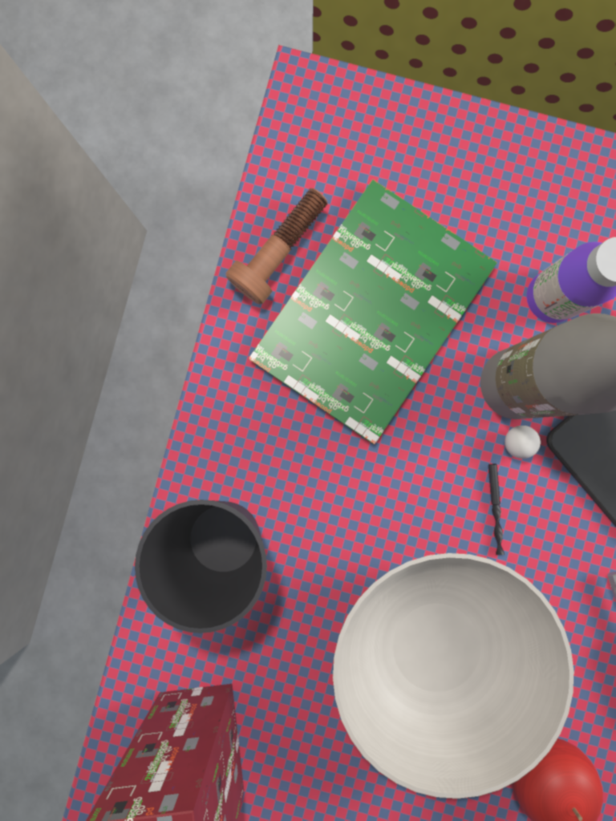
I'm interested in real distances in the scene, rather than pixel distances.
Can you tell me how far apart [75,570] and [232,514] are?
2.849 feet

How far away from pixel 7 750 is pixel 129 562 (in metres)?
0.447

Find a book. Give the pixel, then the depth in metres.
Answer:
(373, 311), 0.481 metres

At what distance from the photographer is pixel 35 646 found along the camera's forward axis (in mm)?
1199

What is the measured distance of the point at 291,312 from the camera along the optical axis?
1.578ft

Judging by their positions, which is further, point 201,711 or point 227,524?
point 227,524

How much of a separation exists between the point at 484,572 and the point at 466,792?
15.3 cm

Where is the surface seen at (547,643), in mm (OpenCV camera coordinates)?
(179, 175, 442)

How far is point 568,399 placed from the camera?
349 millimetres

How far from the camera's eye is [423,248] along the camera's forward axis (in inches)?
19.03

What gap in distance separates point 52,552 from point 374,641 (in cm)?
92.2

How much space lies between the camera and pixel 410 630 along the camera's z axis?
1.567ft

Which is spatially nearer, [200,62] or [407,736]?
[407,736]

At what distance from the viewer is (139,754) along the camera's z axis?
1.255 ft

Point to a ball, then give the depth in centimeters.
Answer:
[522, 442], 46.2 centimeters

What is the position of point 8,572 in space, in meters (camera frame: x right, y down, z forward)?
(-0.516, 0.280, 1.016)

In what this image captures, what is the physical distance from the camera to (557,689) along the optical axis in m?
0.433

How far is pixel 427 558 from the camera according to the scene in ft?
1.398

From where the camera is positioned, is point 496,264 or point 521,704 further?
point 496,264
